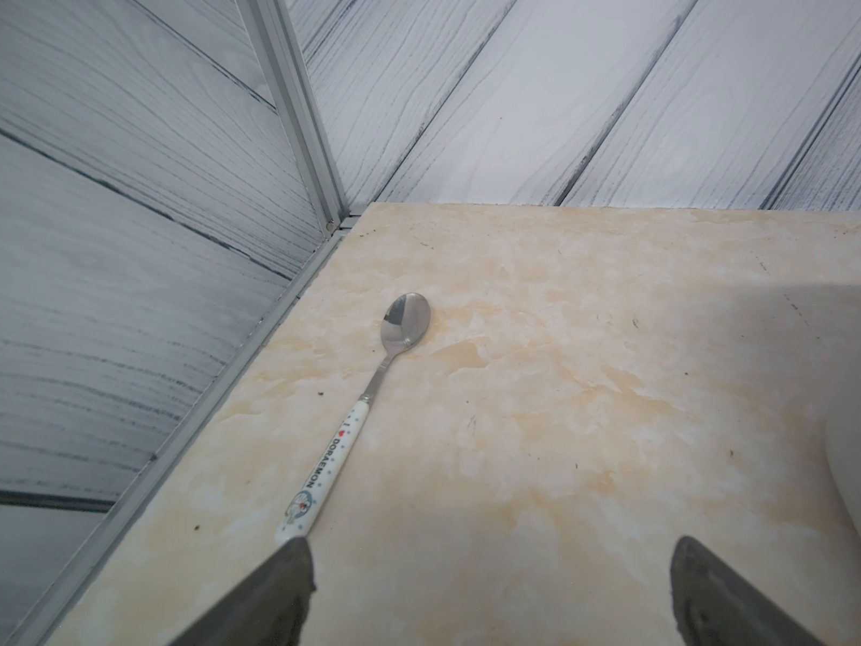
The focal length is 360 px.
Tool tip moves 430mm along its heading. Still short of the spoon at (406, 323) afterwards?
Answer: No.
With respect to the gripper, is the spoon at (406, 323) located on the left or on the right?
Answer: Left.
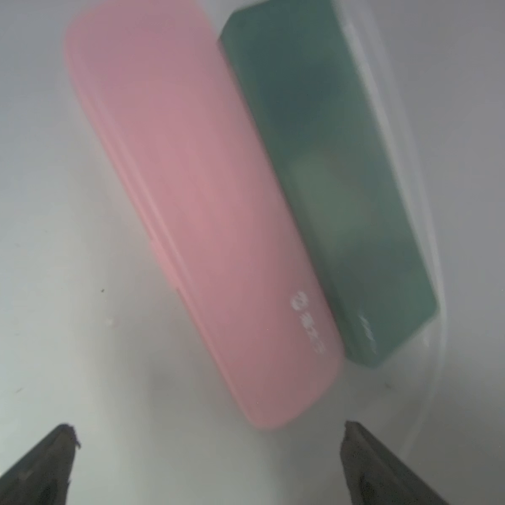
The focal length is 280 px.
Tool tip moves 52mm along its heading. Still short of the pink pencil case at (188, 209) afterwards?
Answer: Yes.
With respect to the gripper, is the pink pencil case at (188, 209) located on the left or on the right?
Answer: Left.
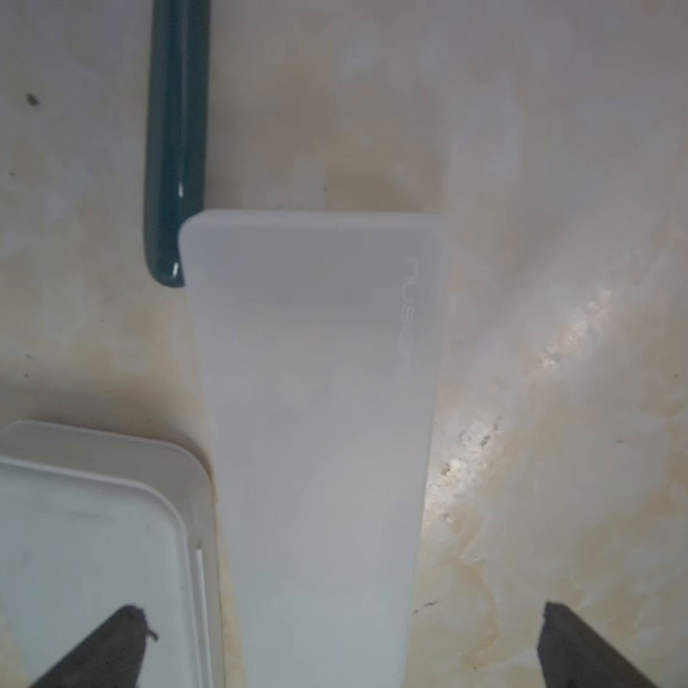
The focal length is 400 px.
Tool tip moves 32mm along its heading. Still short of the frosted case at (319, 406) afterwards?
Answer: Yes.
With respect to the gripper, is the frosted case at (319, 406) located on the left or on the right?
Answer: Left.
